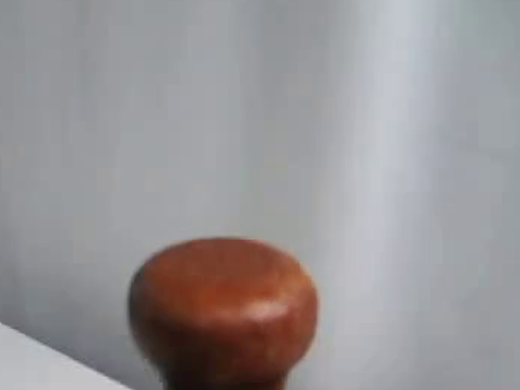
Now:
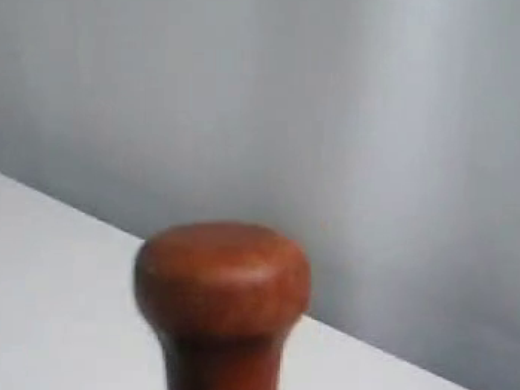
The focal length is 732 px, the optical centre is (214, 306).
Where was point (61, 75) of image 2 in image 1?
[45, 232]
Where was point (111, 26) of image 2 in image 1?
[94, 195]
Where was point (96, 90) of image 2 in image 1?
[77, 247]
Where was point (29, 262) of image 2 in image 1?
out of view
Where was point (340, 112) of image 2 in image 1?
hidden
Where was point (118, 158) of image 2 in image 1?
[95, 308]
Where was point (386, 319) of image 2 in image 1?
out of view
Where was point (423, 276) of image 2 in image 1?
out of view
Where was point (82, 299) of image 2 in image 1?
out of view
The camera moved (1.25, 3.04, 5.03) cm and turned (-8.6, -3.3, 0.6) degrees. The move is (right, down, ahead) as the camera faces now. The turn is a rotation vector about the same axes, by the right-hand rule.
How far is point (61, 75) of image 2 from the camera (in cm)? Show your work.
Match in image 1: (45, 232)
Lens distortion: small
With the camera's turn undone = (45, 232) rotated by (8.6, 3.3, -0.6) degrees = (84, 122)
Parallax in y = 122 - 75 = 47 px
Pixels from centre = 122 - 306 = -184 px
Depth = (focal length × move down - pixels from centre × move ahead) / parallax = (732 × 3.04 - (-184) × 5.03) / 47 = (2225.28 - (-925.52)) / 47 = 3150.8 / 47 = 67.0 cm
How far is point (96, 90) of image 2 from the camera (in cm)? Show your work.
Match in image 1: (77, 247)
Lens distortion: small
With the camera's turn undone = (77, 247) rotated by (8.6, 3.3, -0.6) degrees = (116, 137)
Parallax in y = 137 - 90 = 47 px
Pixels from centre = 137 - 306 = -169 px
Depth = (focal length × move down - pixels from centre × move ahead) / parallax = (732 × 3.04 - (-169) × 5.03) / 47 = (2225.28 - (-850.07)) / 47 = 3075.35 / 47 = 65.4 cm
